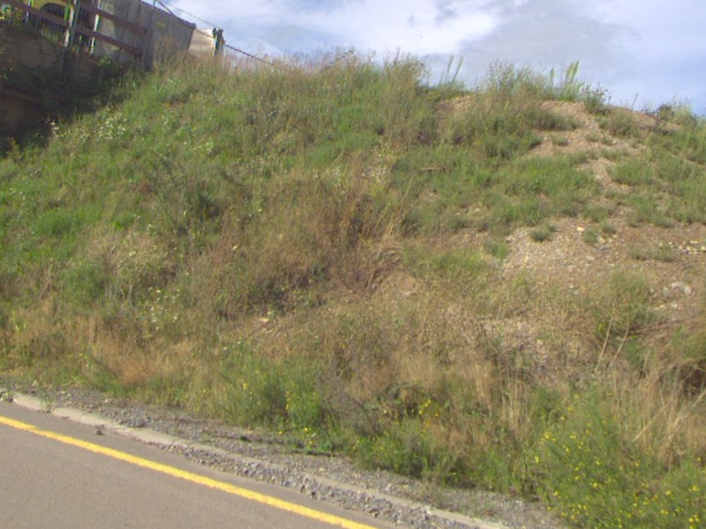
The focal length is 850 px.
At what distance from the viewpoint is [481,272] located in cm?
1108

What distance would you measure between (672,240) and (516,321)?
157 inches

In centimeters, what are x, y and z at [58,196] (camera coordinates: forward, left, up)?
(1564, 552, 123)

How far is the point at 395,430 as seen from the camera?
7014 mm

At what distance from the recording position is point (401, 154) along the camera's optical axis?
589 inches

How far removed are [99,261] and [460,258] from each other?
18.8 feet

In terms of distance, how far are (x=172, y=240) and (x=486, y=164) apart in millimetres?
5254

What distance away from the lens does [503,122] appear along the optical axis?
15.3 m

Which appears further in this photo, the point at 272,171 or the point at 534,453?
the point at 272,171

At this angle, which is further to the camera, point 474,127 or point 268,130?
point 268,130

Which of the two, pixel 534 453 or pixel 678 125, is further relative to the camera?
pixel 678 125

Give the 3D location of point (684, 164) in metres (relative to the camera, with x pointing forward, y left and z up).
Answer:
(13.94, -5.28, 1.54)

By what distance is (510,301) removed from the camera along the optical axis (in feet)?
34.1

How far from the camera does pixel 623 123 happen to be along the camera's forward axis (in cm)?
1531

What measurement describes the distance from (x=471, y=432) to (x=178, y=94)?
573 inches

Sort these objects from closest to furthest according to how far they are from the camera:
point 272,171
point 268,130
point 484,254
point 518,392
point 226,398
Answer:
point 226,398, point 518,392, point 484,254, point 272,171, point 268,130

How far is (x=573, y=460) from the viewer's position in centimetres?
630

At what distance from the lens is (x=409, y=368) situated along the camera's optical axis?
7651 millimetres

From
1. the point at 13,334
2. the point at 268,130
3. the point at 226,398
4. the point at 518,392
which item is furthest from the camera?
the point at 268,130

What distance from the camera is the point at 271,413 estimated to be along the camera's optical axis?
7.65m

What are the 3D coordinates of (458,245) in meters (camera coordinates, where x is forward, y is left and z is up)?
(11.91, -1.44, 0.24)

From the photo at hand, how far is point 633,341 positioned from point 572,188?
11.2ft

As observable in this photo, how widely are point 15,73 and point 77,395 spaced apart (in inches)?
504
